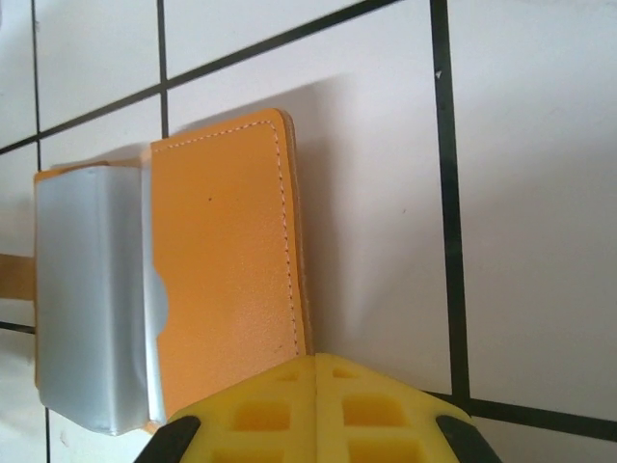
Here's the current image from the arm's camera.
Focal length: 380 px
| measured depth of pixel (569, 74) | 3.0 in |
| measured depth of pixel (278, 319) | 3.9 in |
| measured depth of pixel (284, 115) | 3.9 in |
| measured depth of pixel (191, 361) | 4.6 in |
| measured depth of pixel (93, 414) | 5.4 in |
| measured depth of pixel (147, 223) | 5.2 in |
